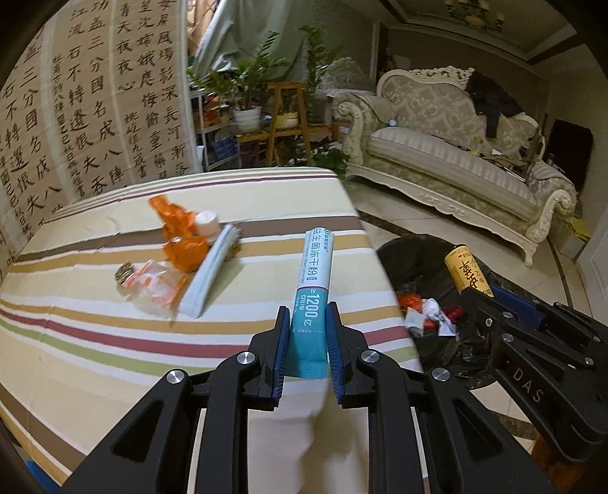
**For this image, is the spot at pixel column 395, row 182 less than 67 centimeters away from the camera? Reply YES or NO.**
NO

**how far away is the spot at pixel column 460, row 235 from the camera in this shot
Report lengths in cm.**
Around 130.6 centimeters.

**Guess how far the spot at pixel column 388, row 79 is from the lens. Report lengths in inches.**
62.1 inches or so.

